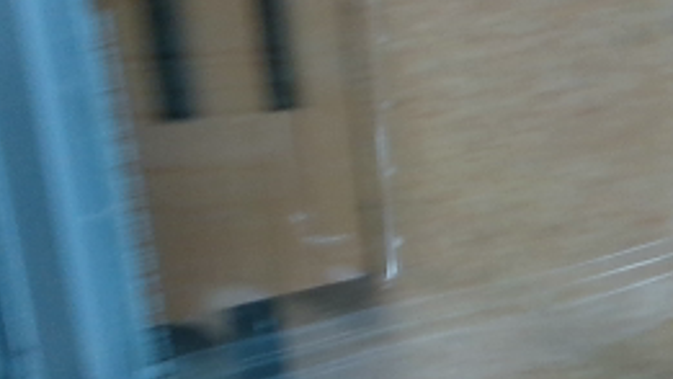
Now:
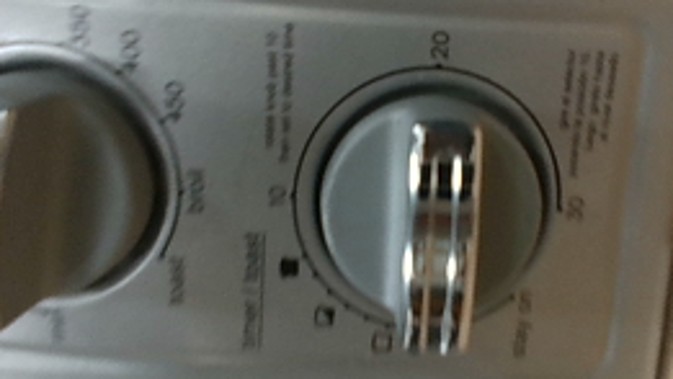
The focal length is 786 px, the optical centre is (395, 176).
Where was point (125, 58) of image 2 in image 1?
out of view
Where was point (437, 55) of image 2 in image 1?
out of view
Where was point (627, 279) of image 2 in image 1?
out of view
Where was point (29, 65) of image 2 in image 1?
out of view
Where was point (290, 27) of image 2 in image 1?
out of view
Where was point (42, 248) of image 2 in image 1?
out of view
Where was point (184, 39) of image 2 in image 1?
out of view
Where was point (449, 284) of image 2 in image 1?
out of view
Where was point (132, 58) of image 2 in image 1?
out of view
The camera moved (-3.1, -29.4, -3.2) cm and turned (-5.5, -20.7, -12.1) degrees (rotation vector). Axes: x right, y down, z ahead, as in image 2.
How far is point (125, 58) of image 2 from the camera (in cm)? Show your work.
In image 1: out of view, so can't triangulate
Depth by eye ~ 12.1 cm
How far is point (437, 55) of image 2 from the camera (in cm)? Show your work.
In image 1: out of view, so can't triangulate
Depth by eye ~ 12.3 cm
